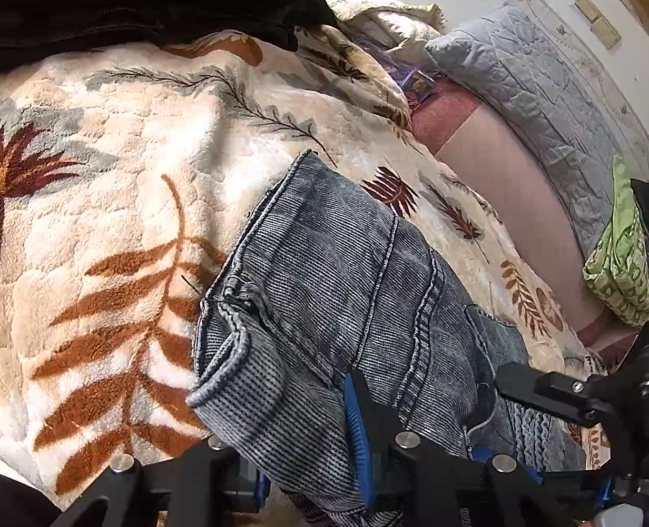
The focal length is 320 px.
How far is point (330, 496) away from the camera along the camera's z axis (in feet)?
0.257

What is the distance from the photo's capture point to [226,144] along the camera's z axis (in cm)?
20.2

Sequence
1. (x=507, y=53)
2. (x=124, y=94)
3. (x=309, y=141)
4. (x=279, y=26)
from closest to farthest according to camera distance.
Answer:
(x=124, y=94) < (x=309, y=141) < (x=279, y=26) < (x=507, y=53)

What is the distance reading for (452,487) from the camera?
5.4 centimetres

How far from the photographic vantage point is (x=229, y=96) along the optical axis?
23.4 centimetres

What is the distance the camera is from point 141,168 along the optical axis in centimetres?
14.6

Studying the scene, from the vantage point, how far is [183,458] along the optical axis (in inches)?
2.52

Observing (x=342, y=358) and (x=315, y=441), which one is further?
(x=342, y=358)

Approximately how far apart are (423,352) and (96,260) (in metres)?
0.151

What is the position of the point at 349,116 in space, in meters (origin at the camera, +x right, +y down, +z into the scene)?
(0.029, -0.168, 0.341)

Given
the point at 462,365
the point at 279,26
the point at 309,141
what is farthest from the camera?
the point at 279,26

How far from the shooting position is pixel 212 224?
148mm

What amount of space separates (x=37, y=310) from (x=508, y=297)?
47.7 cm

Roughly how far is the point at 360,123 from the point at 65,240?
1.148 feet

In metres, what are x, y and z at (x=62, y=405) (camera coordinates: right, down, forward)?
(-0.091, 0.047, 0.076)

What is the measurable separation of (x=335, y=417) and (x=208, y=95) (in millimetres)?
232

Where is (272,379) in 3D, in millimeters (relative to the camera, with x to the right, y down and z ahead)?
(-14, 30, 79)

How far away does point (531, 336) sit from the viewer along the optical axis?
37.8 cm

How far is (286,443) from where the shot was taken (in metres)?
0.074

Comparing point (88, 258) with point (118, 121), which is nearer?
point (88, 258)

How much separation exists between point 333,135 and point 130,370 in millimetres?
274

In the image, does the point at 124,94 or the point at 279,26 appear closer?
the point at 124,94

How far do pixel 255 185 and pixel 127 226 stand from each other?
0.083 meters
